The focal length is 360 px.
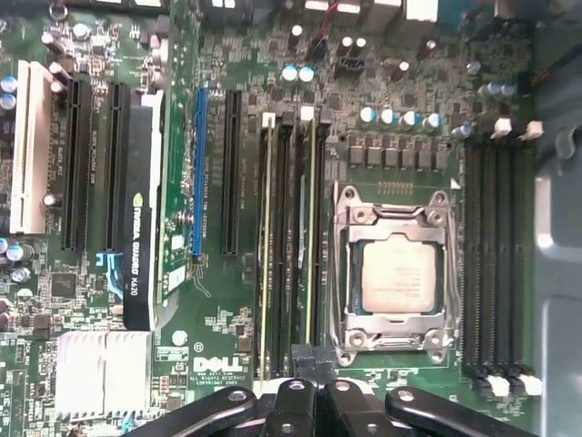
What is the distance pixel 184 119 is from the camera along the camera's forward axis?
0.154m

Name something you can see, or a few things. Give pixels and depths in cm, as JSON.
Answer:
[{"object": "CPU socket", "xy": [399, 278], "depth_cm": 20.4}, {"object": "black graphics card", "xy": [137, 209], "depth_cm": 12.9}]

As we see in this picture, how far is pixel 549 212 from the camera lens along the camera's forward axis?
8.56 inches

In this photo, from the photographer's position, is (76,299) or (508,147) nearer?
(76,299)

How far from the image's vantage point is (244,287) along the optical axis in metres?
0.201

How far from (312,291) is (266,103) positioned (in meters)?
0.110

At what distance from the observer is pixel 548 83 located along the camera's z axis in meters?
0.215

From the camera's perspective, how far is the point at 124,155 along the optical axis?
0.193 m

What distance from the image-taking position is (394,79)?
21.3cm

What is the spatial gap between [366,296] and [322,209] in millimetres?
54

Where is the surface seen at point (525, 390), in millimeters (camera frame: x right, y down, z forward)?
(134, 94, 202)

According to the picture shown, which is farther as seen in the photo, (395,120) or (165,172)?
(395,120)

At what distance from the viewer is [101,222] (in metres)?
0.192

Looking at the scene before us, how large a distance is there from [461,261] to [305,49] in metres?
0.156

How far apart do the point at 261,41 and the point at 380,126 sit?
84mm

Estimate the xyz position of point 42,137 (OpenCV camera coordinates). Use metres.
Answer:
(-0.127, -0.045, 0.183)

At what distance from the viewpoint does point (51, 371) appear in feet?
0.616
